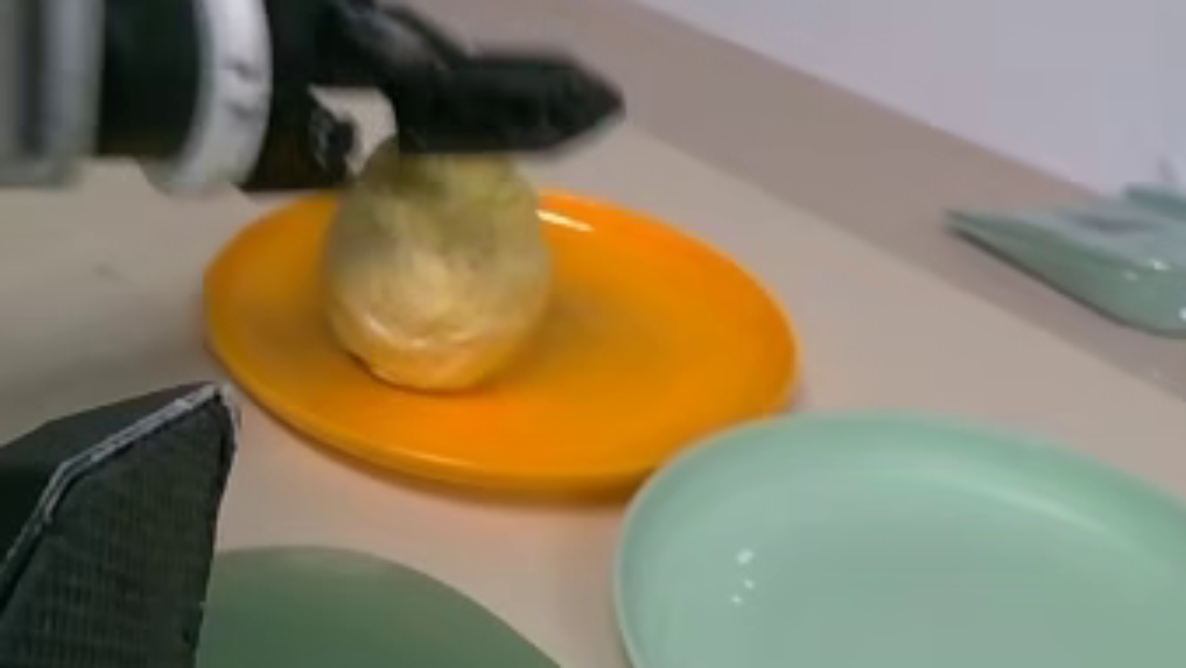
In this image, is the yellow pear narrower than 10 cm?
Yes
